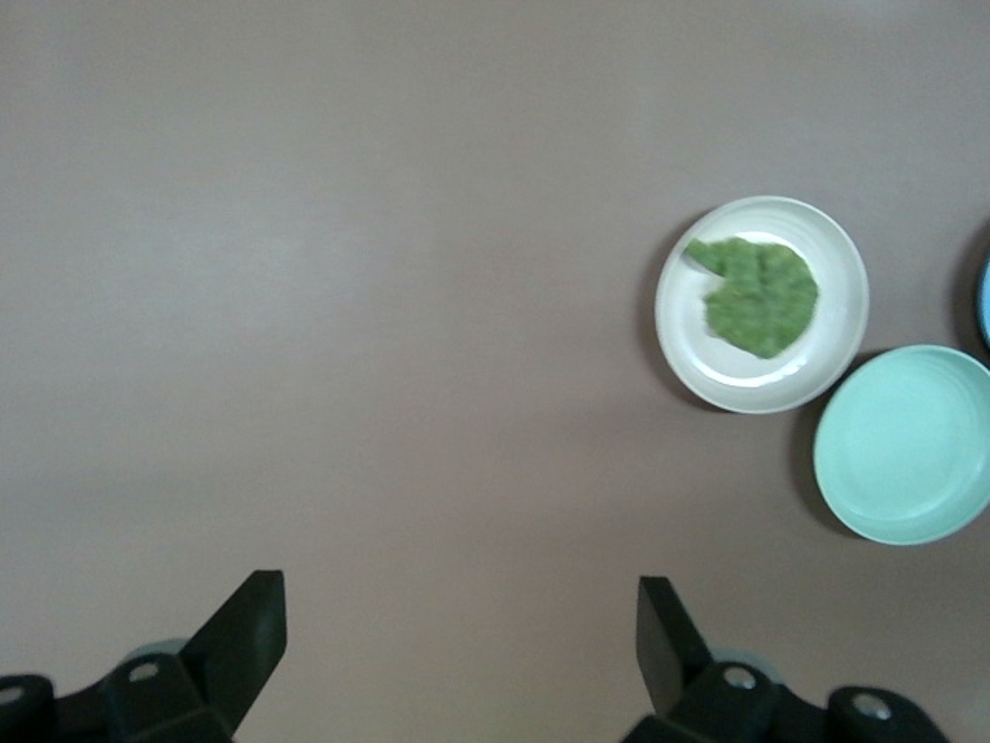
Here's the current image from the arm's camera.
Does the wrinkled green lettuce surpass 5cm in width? yes
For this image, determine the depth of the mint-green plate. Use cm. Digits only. 59.5
